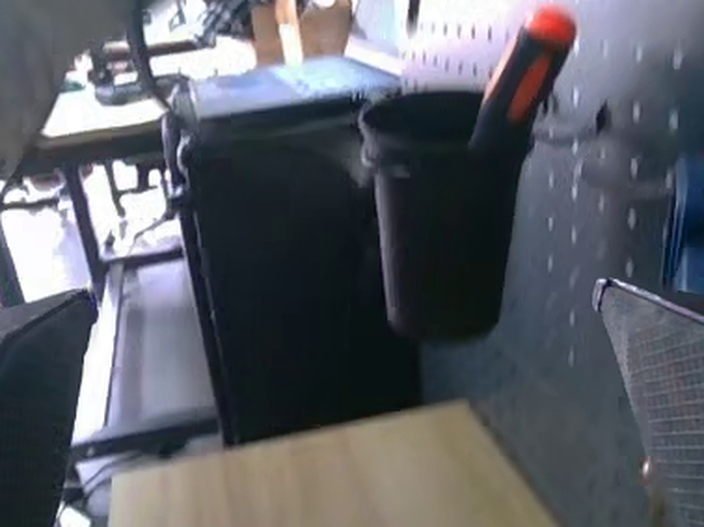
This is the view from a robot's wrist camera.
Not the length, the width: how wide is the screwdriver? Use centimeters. 2.5
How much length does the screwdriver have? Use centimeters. 6.6
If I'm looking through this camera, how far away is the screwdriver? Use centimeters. 31.2
